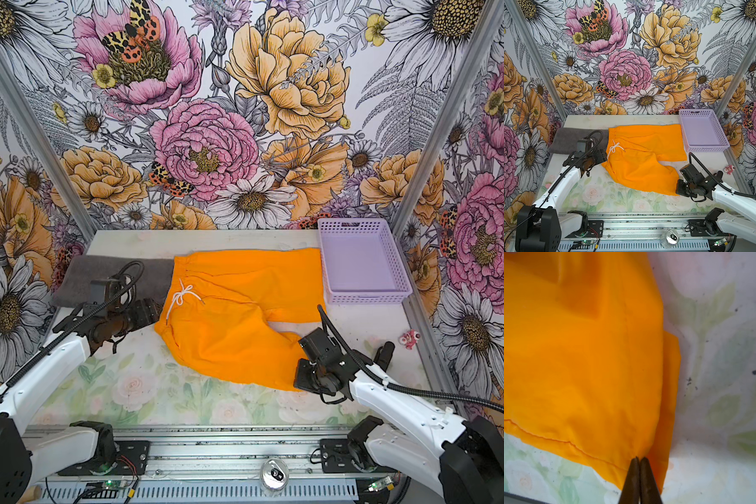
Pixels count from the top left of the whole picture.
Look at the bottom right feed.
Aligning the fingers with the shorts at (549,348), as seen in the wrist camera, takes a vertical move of 5.9 centimetres up.
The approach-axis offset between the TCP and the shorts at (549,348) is 5.4 centimetres.
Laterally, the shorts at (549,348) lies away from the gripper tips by 7.1 centimetres left.
